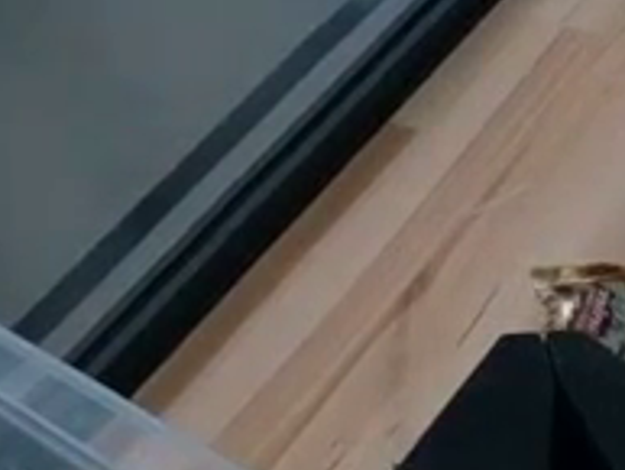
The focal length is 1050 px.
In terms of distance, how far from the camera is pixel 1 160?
6.648ft

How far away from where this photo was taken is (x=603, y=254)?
352 mm

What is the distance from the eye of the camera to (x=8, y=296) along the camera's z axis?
1767 mm

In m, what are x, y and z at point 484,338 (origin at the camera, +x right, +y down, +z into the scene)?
(0.058, 0.034, 0.347)

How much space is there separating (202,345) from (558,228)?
0.135 metres

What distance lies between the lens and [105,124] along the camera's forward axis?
1989mm

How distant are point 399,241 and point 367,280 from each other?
20mm

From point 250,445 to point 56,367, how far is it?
159 millimetres

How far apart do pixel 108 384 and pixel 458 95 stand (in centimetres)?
17.8

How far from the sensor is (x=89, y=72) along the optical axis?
6.968 feet

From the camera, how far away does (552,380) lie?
0.091m

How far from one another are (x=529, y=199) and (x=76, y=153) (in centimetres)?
166.8

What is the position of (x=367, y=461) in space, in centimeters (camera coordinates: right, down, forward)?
(1.8, 7.1, 33.2)

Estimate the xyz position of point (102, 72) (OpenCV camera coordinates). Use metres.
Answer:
(-0.405, -0.320, 2.111)

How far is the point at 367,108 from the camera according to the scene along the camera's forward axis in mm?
431

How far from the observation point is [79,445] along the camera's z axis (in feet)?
0.623

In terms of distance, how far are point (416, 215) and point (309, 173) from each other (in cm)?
5.0

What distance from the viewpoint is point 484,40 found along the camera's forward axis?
449 millimetres
